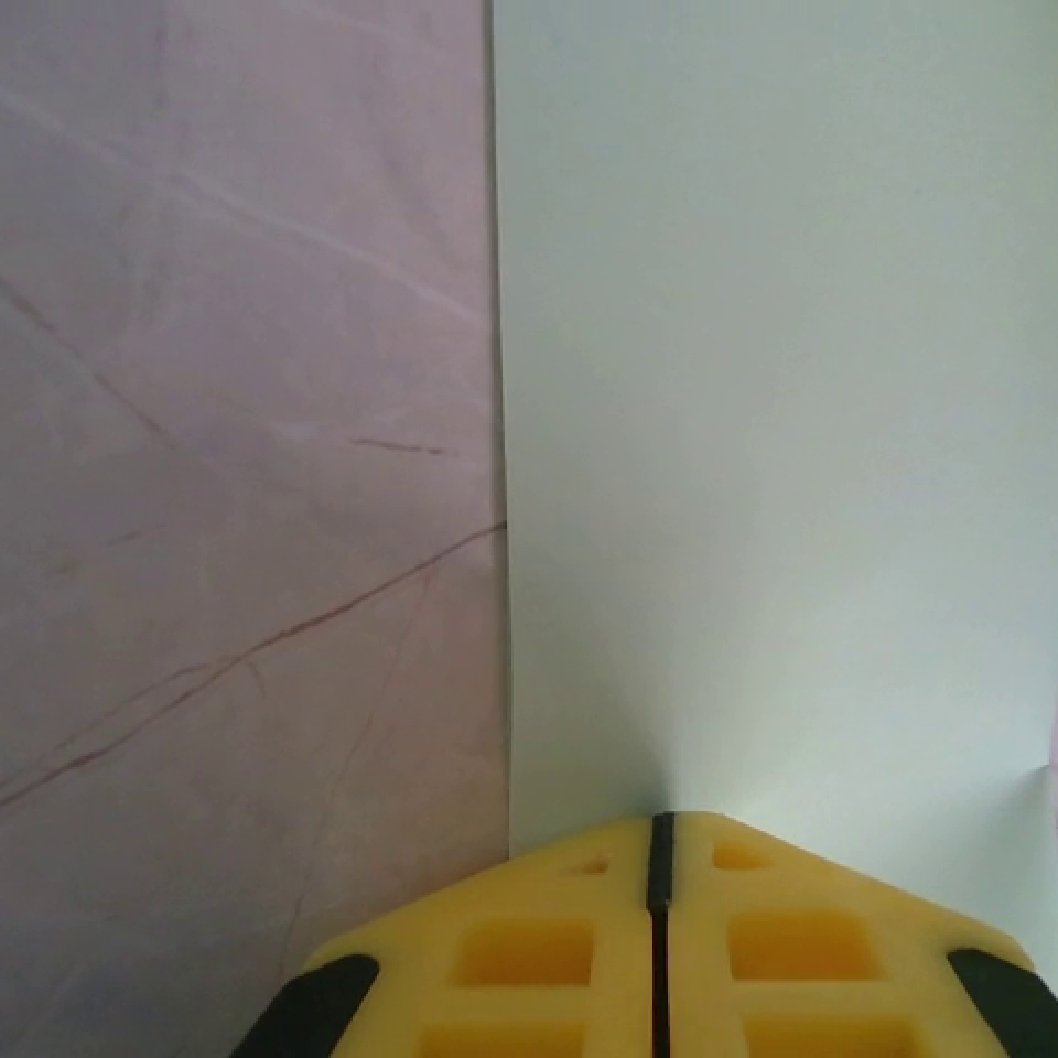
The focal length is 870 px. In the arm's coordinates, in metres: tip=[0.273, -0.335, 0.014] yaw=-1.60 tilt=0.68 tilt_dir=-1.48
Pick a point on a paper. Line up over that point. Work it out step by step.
Paper: pixel (821, 243)
Where the gripper would land: (650, 854)
Gap right in the picture ≈ 0.019 m
Gap up in the picture ≈ 0.062 m
Picture right, in the arm's axes = (cos(yaw), sin(yaw)) = (cos(-1.60), sin(-1.60)) = (-0.029, -1.000)
Picture up, in the arm's axes = (-sin(yaw), cos(yaw)) = (1.000, -0.029)
Move = gap right × picture right + gap up × picture up = 0.019 × (-0.029, -1.000) + 0.062 × (1.000, -0.029) = (0.061, -0.021) m
Target = tip + move = (0.273, -0.335) + (0.061, -0.021) = (0.334, -0.356) m
Distance to move = √(0.061² + (-0.021)²) = 0.065 m
Lined up before moving (within 0.02 m)? 0.065 ≥ 0.02, so no
